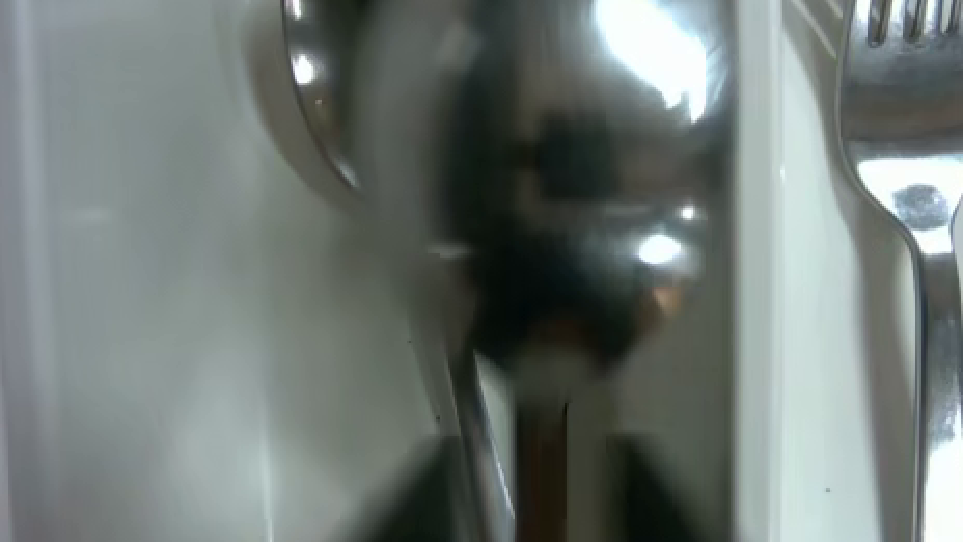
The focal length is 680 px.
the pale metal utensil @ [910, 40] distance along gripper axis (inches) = 2.5
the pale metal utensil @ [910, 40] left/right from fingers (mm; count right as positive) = +72
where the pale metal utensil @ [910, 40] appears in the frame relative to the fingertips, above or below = above
